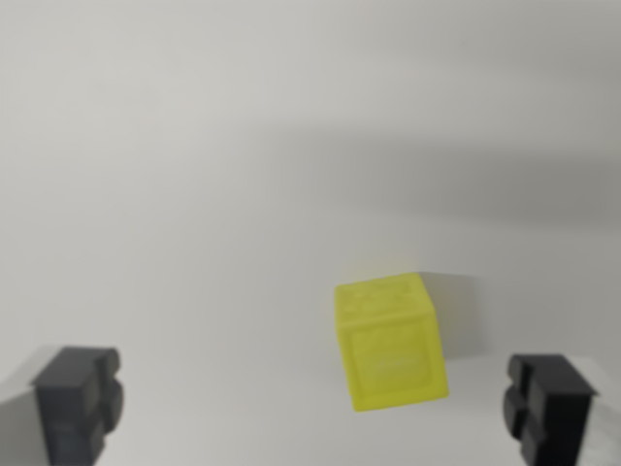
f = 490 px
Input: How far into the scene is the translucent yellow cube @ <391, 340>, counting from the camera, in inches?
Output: Maybe 10.4 in.
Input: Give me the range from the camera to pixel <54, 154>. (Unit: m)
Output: Maybe 0.292 m.
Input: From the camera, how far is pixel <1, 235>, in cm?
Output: Pixel <1, 235> sits about 30.7 cm away.
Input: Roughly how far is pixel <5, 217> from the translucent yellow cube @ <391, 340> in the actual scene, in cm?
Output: roughly 24.4 cm
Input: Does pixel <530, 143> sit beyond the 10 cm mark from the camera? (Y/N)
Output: Y.
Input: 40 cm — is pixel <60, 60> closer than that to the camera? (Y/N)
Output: Y.
